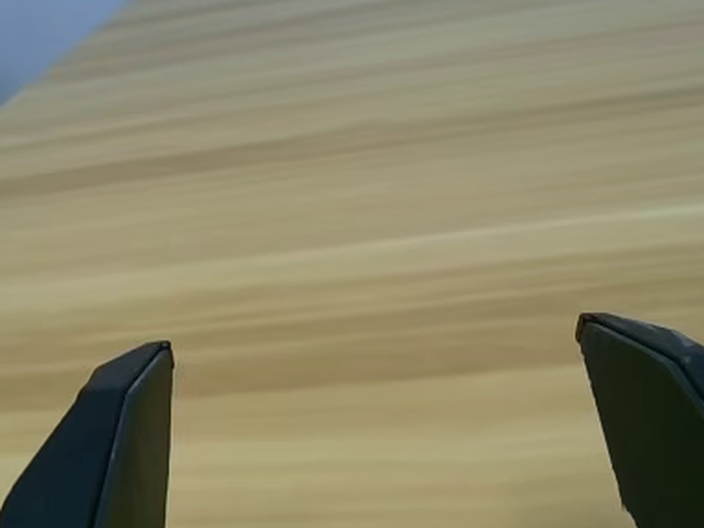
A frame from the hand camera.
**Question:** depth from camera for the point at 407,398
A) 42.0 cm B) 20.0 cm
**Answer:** B)

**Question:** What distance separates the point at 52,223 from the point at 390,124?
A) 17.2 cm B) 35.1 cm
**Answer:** A)

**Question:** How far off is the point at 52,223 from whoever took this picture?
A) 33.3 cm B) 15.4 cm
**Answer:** A)

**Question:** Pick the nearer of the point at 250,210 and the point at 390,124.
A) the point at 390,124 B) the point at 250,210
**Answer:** B)

